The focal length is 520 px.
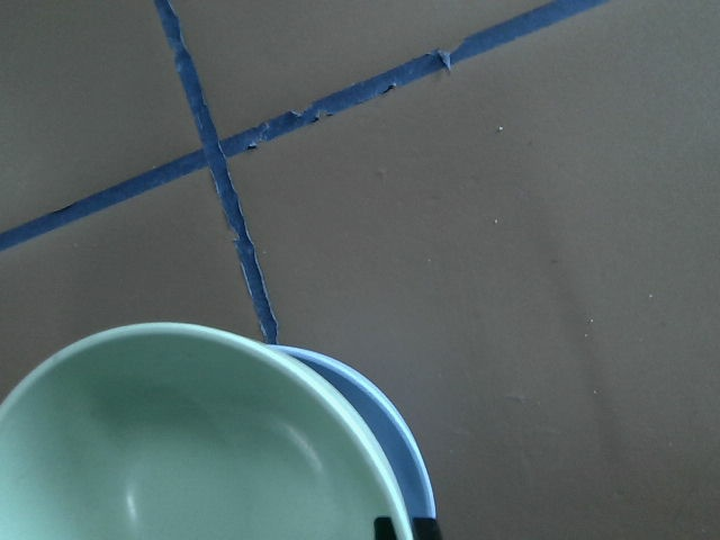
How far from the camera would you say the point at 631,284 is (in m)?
0.235

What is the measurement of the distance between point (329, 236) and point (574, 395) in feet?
0.457

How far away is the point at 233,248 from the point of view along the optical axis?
27.5 cm

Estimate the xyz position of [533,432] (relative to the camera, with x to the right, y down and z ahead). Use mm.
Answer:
(81, 77, 245)

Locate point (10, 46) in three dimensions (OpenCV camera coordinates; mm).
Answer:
(-204, -129, 300)

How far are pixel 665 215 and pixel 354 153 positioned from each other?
0.146 meters

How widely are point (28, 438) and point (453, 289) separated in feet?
0.600

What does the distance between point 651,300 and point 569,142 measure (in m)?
0.081

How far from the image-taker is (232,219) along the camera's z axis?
274 mm

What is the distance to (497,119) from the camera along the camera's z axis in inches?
9.70

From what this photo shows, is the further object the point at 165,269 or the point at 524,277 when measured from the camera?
the point at 165,269

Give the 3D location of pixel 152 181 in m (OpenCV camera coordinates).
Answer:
(-0.114, -0.047, 0.283)

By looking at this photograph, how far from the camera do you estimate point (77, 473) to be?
0.189 m

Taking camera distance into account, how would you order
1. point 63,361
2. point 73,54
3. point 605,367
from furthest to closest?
point 73,54 > point 605,367 > point 63,361

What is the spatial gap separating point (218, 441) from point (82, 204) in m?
0.175

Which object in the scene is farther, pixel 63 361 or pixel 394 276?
pixel 394 276

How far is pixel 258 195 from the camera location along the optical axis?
271 millimetres

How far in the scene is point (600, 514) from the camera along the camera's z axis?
0.240 meters

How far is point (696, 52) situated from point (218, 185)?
0.235 meters

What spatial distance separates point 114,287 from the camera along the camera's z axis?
0.950 ft

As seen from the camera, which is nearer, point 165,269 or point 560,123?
point 560,123

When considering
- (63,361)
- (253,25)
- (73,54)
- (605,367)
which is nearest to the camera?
(63,361)

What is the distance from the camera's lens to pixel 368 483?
0.183m
